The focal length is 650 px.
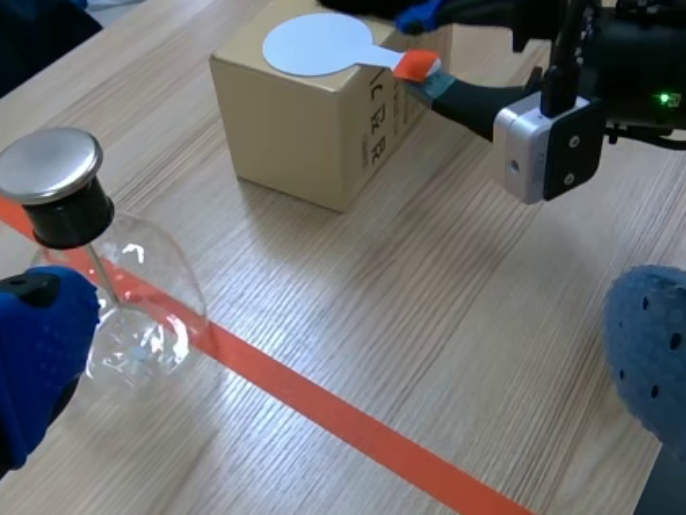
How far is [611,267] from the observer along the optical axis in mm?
413

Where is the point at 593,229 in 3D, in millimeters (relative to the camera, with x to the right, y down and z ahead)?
(165, -18, 434)

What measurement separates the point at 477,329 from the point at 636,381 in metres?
0.290

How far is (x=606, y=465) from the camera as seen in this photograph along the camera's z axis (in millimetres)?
334

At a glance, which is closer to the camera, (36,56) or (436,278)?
(436,278)

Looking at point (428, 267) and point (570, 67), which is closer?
point (570, 67)

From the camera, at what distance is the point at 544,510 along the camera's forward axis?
32.0 centimetres

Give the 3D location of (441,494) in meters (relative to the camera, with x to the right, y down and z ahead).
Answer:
(0.050, 0.121, 0.328)

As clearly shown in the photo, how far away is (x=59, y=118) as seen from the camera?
1.814 ft

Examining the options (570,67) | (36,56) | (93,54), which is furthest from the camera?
(36,56)

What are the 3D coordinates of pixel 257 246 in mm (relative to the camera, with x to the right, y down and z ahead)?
(-60, -8, 442)

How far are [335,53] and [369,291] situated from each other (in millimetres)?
151

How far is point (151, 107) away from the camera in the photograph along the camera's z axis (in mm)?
554

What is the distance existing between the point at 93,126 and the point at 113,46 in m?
0.127

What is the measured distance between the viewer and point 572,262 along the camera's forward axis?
41.8 centimetres

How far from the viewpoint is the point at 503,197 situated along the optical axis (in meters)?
0.458

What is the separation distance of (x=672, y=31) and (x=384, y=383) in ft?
0.733

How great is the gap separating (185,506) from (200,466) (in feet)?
0.071

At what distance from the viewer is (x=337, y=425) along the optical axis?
0.354 meters

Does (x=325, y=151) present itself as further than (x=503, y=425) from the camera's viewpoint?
Yes

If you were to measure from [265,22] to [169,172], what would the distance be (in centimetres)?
14.1

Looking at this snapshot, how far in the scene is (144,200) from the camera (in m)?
0.477

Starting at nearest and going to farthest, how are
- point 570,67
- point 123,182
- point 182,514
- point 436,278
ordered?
point 570,67, point 182,514, point 436,278, point 123,182
